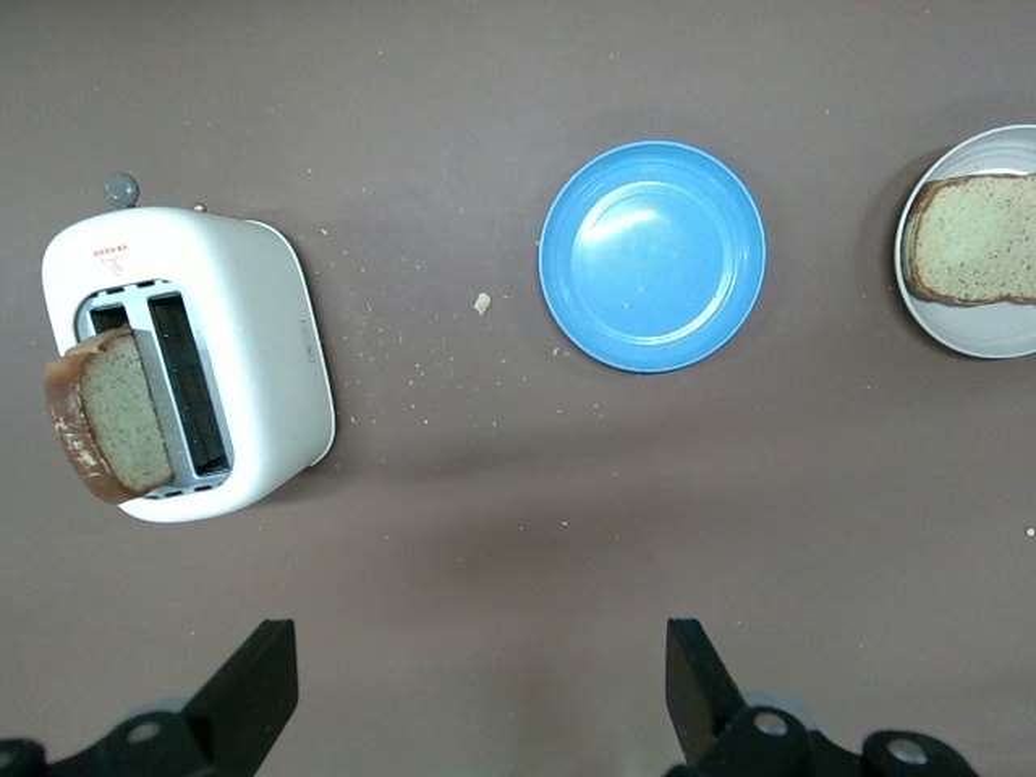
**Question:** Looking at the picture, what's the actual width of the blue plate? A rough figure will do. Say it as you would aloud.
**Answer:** twenty centimetres

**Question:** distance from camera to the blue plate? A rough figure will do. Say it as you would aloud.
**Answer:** fifty-six centimetres

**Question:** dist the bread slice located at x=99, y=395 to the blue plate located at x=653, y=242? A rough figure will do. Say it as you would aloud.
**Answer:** forty-four centimetres

